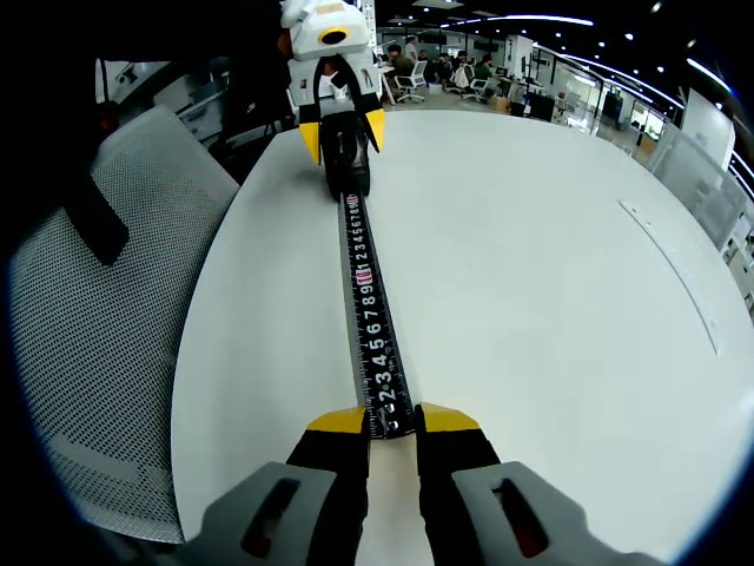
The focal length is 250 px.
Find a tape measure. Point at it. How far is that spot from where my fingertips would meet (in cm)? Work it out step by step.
Where the fingertips would meet: at (394, 403), depth ≈ 12.5 cm
Tape measure: at (375, 353), depth ≈ 13.1 cm
Forward = object depth - fingertip depth = 13.1 - 12.5 = 0.6 cm
Right of the fingertips ≈ -1.0 cm
Down from the fingertips ≈ -2.8 cm
Straight-line distance = √(forward² + right² + down²) = √(0.6² + (-1.0)² + (-2.8)²) = 3.0 cm
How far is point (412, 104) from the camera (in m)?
3.02
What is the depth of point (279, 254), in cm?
20.6
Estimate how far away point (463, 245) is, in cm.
19.8
